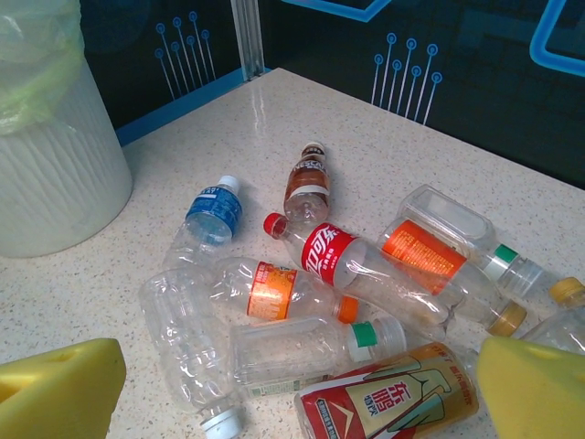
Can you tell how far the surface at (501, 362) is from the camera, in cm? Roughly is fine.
8cm.
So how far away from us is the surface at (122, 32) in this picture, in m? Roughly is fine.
0.61m.
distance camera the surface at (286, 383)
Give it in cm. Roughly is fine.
32cm.
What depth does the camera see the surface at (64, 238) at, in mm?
460mm.
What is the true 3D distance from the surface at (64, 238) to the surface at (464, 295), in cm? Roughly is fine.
48cm.
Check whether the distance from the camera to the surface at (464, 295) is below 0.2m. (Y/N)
N.
